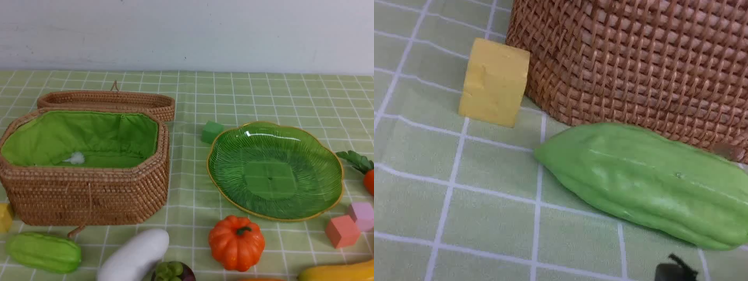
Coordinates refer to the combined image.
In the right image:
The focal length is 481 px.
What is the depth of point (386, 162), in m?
0.247
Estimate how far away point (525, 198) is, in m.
0.258
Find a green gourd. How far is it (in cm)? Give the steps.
Pixel: (652, 183)
Opposite edges: (636, 224), (666, 139)
Apparent size = sqrt((666 - 636)**2 + (224 - 139)**2) = 90 px
Real size ~ 4.7 cm
Distance from the camera = focal length * real size / apparent size = 481 * 4.7 / 90 = 25.1 cm
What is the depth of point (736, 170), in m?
0.255
